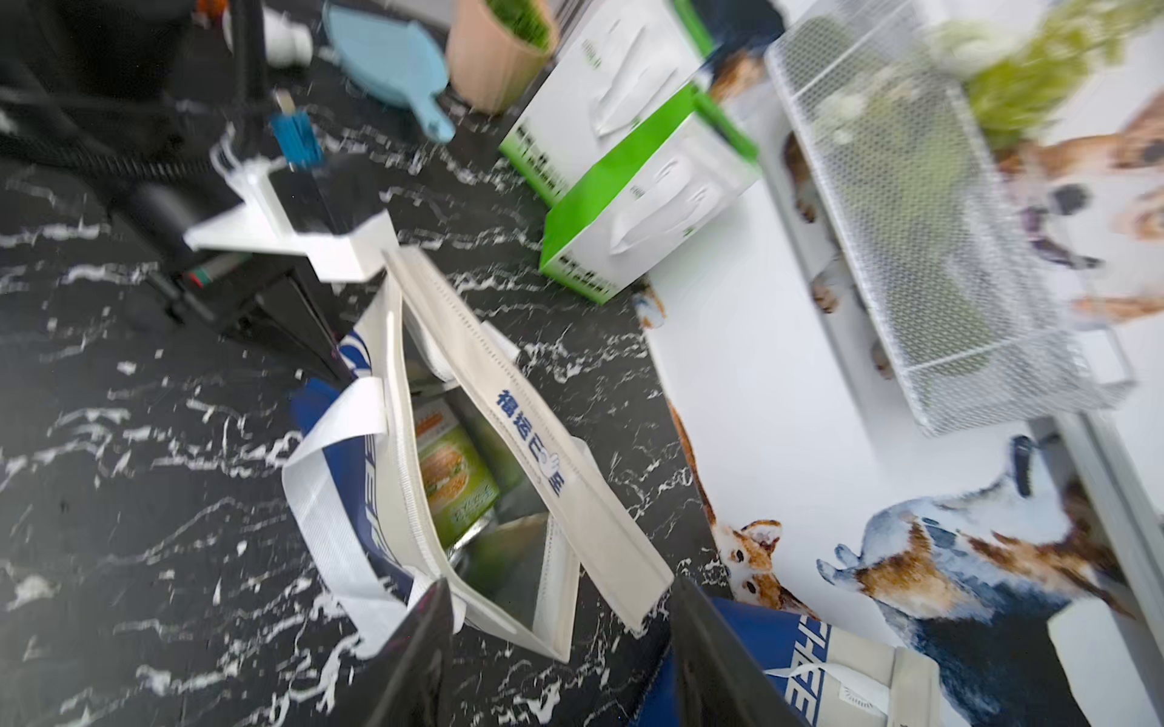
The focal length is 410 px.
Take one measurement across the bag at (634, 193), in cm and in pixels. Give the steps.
Actual span ≈ 13.6 cm
Edge pixels: (603, 157), (679, 244)
Apparent span = √((679 - 603)² + (244 - 157)²) = 116 px
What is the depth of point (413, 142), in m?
0.509
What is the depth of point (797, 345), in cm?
54.3
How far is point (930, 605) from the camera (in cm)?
48.3
